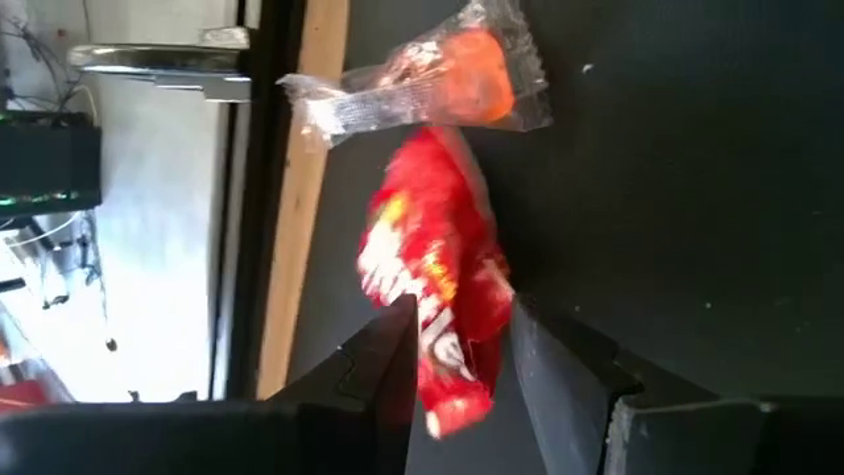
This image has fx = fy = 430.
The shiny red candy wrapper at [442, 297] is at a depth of 11 centimetres.
